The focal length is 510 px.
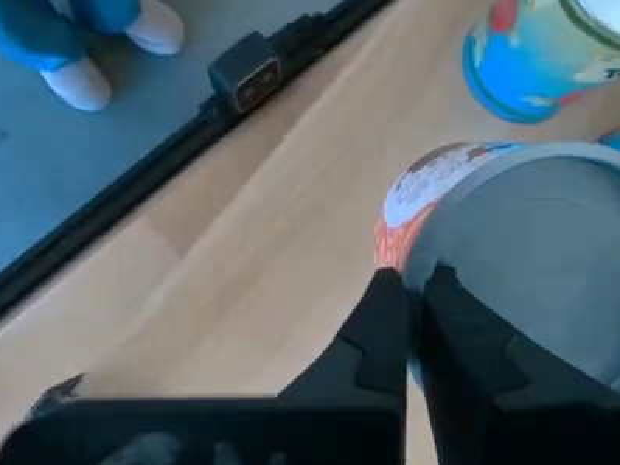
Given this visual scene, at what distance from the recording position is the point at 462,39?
26.0cm

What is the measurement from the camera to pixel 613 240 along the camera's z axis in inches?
3.97

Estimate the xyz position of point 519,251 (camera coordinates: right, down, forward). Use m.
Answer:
(0.044, 0.004, 0.102)

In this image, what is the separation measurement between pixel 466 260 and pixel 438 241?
1.2cm

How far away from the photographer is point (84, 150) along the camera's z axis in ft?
3.763

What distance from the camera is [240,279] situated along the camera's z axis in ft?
0.799

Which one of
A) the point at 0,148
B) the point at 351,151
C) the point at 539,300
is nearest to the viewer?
the point at 539,300

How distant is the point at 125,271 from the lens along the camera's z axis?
15.10 inches

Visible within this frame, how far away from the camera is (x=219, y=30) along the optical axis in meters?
1.172

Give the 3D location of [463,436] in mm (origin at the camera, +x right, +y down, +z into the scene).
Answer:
(22, 29, 71)

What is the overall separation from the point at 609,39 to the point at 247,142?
277mm

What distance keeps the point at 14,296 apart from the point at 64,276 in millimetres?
33

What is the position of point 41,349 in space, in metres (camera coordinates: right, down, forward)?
(-0.189, 0.082, 0.378)

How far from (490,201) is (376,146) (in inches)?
6.14

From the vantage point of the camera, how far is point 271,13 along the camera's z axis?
46.46 inches

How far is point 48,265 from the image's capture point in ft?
1.224

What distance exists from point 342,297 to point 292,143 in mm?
80

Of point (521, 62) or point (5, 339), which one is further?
point (5, 339)

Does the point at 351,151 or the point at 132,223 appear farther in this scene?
the point at 132,223

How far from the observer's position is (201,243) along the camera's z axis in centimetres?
24.4

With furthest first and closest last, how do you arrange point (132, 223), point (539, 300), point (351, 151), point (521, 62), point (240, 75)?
point (132, 223) > point (240, 75) > point (351, 151) > point (521, 62) > point (539, 300)

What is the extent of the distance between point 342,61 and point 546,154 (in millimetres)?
331
